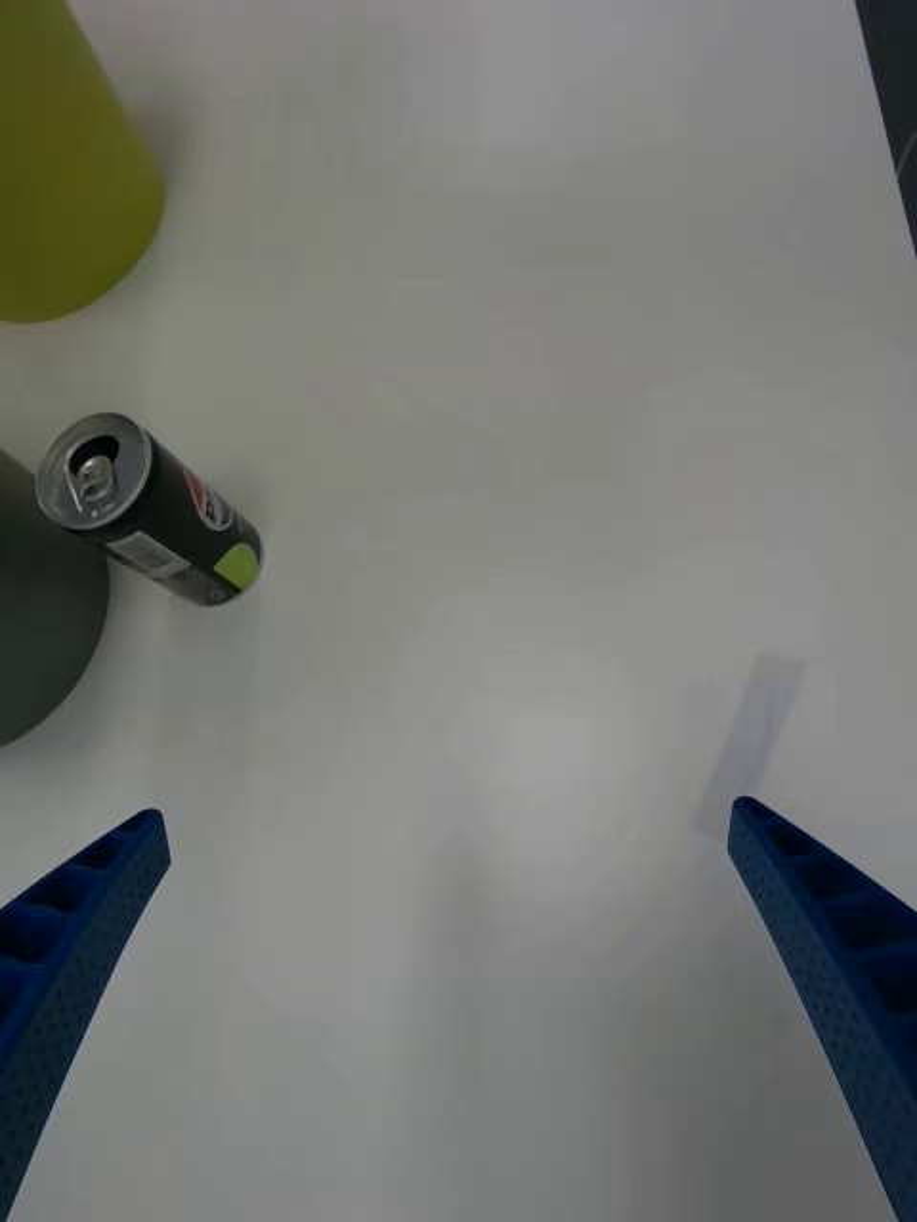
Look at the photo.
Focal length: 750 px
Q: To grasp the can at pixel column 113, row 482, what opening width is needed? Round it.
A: Around 2 in.
